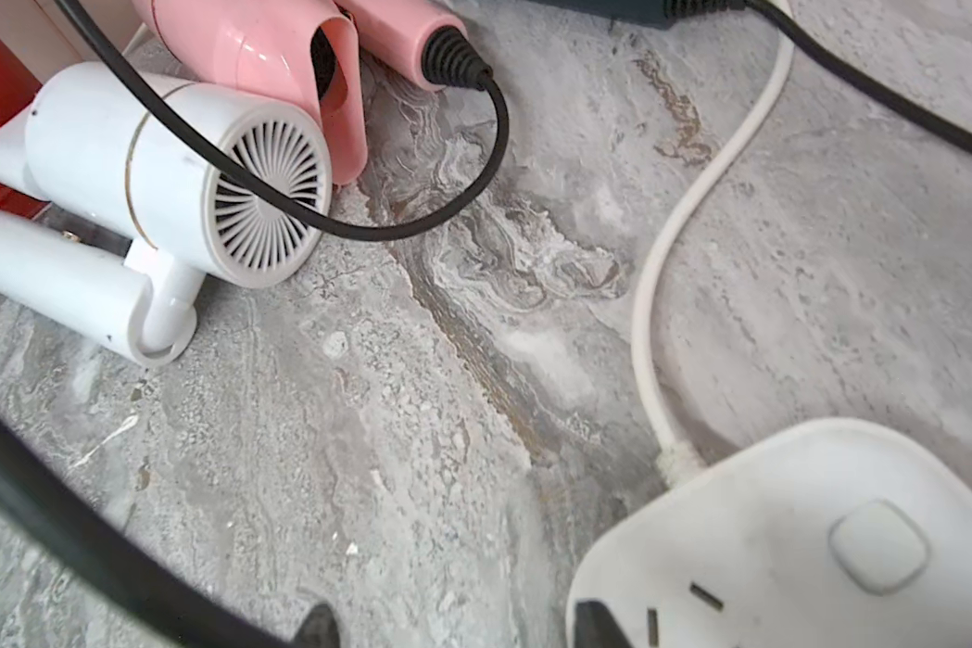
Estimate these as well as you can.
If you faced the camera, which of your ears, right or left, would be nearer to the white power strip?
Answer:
left
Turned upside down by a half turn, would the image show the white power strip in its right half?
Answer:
no
